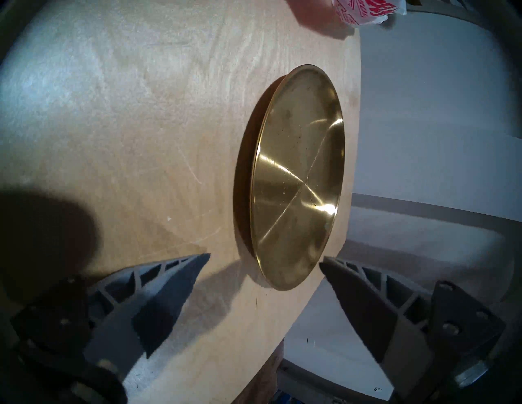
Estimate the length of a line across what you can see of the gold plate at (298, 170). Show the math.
Physical size ≈ 20.9 cm
Edge pixels: (281, 290), (313, 65)
Apparent size = sqrt((313 - 281)^2 + (290 - 65)^2) = 227 px
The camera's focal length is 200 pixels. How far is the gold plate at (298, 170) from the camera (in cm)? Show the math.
Depth = focal length * physical size / apparent size = 200 * 20.9 / 227 = 18.4 cm
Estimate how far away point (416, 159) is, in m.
1.083
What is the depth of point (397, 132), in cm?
110.5
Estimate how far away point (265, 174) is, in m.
0.151
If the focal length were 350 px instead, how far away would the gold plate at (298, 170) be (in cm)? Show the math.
Depth = focal length * physical size / apparent size = 350 * 20.9 / 227 = 32.2 cm
